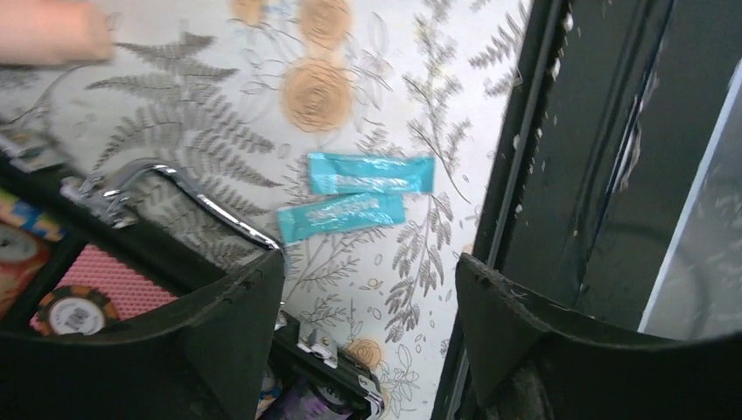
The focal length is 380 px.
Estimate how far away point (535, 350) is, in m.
0.071
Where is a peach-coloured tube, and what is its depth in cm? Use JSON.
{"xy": [52, 31], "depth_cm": 16.7}
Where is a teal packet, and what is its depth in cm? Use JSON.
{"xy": [344, 174], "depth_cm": 22.4}
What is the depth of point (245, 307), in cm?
9.9
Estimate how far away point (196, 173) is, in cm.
21.7
